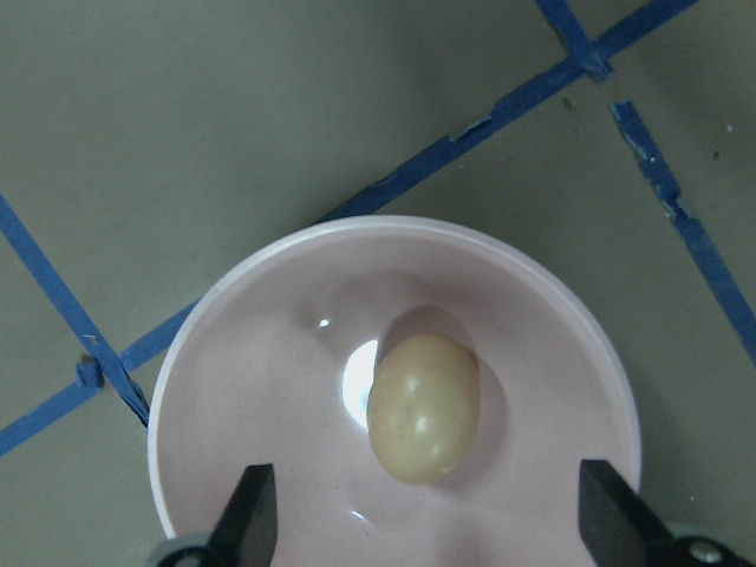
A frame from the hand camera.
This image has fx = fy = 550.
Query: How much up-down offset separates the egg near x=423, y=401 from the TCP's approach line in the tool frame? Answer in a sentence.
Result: Relative to where the jaws point in the wrist view, the egg near x=423, y=401 is 1.4 cm up.
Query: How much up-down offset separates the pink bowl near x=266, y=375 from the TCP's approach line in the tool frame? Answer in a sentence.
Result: Relative to where the jaws point in the wrist view, the pink bowl near x=266, y=375 is 1.7 cm up.
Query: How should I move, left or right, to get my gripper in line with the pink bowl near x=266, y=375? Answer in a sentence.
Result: In the photo, the pink bowl near x=266, y=375 is found to the left of the gripper.
